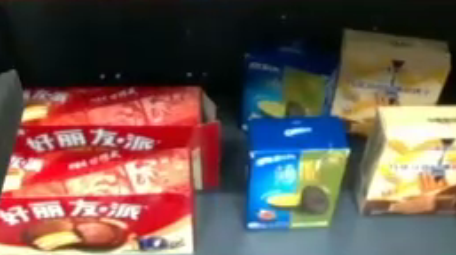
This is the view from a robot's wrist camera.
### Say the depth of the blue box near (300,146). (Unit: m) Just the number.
0.570

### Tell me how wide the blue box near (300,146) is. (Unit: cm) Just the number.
9.5

